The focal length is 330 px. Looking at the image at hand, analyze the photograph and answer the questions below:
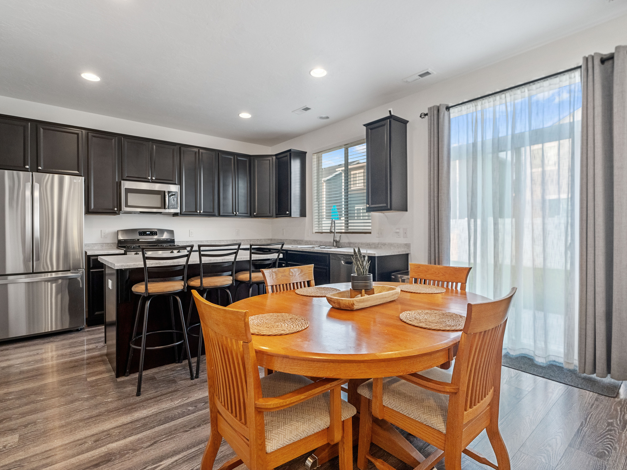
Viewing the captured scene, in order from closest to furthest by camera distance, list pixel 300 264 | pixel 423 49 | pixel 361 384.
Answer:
1. pixel 361 384
2. pixel 423 49
3. pixel 300 264

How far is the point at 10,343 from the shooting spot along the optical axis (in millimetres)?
3334

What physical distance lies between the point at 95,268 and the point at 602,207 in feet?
16.4

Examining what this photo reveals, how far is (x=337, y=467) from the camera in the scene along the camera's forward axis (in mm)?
1589

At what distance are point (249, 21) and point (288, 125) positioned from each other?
2.47 m

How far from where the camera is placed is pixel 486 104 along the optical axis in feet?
10.3

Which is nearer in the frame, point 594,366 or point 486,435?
point 486,435

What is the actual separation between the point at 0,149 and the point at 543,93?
5338 mm

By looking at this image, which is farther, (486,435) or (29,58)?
(29,58)

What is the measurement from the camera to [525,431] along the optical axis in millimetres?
1855

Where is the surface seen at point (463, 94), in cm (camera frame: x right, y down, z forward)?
(151, -142, 334)

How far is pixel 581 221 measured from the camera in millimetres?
2502

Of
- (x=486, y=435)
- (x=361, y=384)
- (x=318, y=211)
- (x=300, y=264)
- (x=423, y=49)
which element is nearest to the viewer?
(x=361, y=384)

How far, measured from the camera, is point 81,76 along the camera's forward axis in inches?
127

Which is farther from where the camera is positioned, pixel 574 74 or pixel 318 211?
pixel 318 211

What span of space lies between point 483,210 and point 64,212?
4402mm

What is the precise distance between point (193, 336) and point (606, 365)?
3229 mm

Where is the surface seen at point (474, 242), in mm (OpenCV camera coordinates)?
(1554, 74, 3209)

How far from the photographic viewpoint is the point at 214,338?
118 cm

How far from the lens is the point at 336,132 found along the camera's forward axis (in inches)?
189

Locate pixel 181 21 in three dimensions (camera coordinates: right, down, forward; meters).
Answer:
(-0.99, -1.60, 2.44)

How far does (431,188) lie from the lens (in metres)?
3.49

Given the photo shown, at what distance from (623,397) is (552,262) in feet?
3.28
